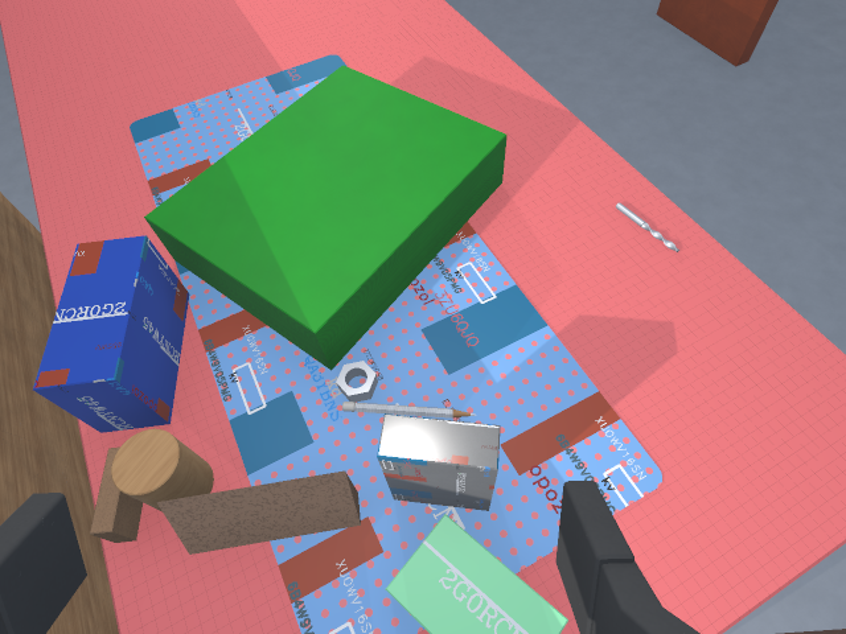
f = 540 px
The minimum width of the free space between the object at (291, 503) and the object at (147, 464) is 0.6cm.
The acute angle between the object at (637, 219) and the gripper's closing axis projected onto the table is 56°.
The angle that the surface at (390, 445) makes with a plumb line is 90°.
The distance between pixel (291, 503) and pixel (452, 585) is 10.8cm.
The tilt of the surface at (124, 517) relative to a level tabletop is 90°.
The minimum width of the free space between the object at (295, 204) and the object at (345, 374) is 1.1cm.
